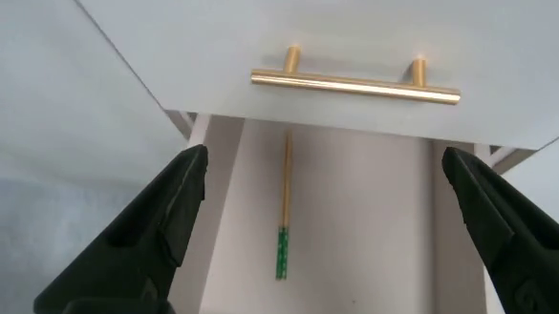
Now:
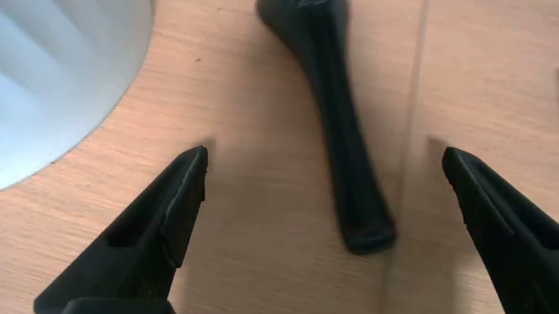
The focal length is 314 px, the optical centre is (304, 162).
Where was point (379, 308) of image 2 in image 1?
out of view
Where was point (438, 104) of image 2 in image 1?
out of view
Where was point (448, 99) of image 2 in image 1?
out of view
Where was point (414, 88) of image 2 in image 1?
out of view
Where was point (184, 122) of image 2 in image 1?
out of view
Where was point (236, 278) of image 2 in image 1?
out of view
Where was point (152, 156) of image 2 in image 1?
out of view
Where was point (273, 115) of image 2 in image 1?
out of view
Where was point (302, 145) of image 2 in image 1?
out of view
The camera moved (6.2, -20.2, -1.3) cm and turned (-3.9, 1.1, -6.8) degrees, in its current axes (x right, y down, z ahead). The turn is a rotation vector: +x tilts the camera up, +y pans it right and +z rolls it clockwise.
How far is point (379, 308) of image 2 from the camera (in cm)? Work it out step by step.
Match in image 1: out of view, so can't triangulate
Estimated depth ≈ 13.6 cm
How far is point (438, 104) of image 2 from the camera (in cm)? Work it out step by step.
Match in image 1: out of view, so can't triangulate
Estimated depth ≈ 16.3 cm
